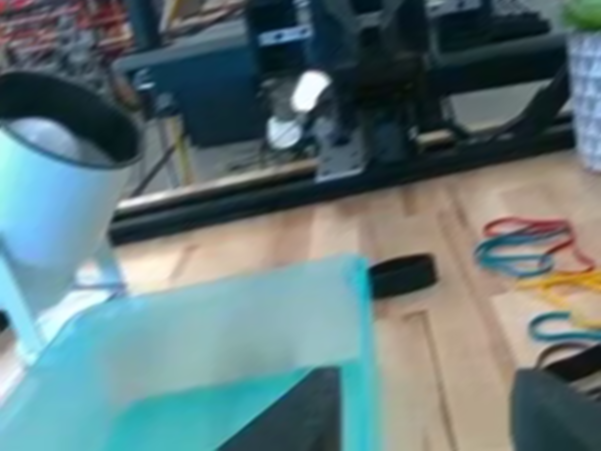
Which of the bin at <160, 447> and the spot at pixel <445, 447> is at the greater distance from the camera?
It would be the bin at <160, 447>.
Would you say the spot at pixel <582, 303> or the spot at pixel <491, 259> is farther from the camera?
The spot at pixel <491, 259> sits farther back.
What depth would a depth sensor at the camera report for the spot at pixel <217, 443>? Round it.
The camera is 12 inches from the spot at pixel <217, 443>.
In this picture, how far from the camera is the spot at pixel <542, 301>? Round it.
14 inches from the camera.
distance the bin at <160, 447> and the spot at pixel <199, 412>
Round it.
Roughly 1 inch in a straight line.
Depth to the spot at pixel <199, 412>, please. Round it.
Looks like 13 inches.
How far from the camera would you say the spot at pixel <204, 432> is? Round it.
About 13 inches.
